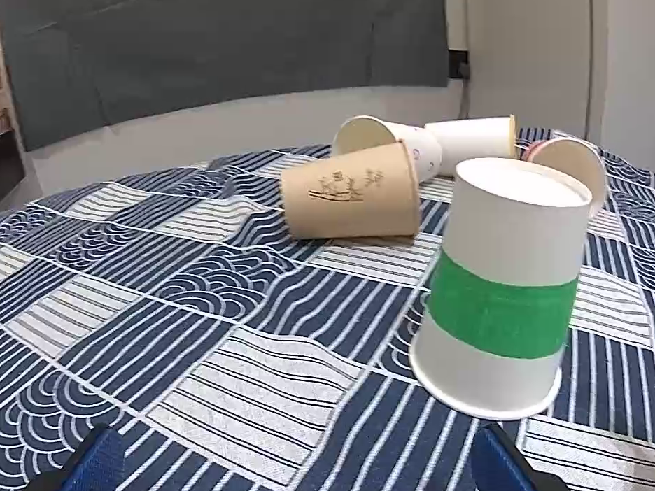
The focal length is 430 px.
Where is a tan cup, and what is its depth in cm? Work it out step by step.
Location: (356, 194)
Edge pixels: (284, 209), (417, 186)
Span in the image = sqrt((417 - 284)^2 + (209 - 186)^2) = 135 px
Physical span ≈ 8.5 cm
Depth = focal length * physical span / span in the image = 430 * 8.5 / 135 = 27.1 cm
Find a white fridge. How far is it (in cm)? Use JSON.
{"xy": [581, 21], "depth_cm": 58.7}
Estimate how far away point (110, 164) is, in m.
0.96
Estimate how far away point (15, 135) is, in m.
0.85
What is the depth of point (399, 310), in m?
0.23
